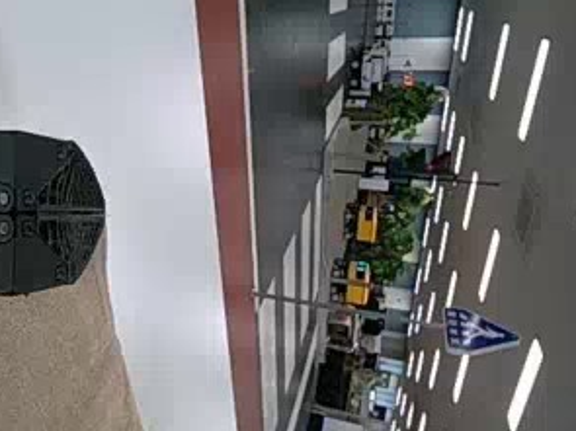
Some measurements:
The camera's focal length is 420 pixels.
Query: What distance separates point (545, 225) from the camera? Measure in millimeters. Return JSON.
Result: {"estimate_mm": 4976}
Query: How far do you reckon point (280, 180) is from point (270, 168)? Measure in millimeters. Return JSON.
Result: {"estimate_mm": 381}
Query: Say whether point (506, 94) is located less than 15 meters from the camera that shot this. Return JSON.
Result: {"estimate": true}
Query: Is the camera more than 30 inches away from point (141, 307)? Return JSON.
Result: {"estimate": false}
